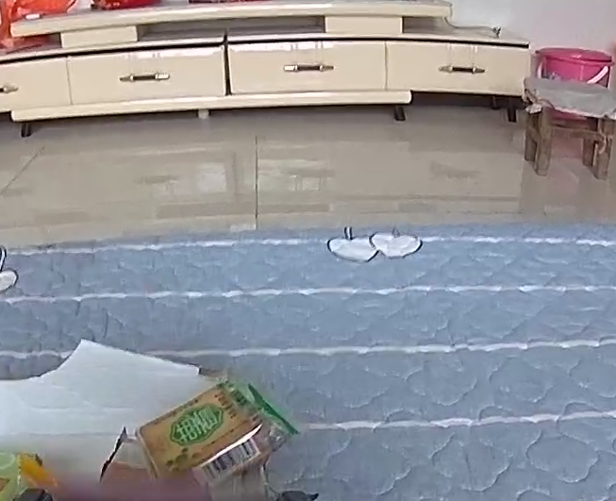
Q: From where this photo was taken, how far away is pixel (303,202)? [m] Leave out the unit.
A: 1.94
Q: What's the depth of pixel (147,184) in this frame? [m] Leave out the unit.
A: 2.07
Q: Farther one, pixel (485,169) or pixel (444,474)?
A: pixel (485,169)
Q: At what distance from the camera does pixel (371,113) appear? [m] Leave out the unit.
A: 2.74
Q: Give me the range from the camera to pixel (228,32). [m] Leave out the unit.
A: 2.55
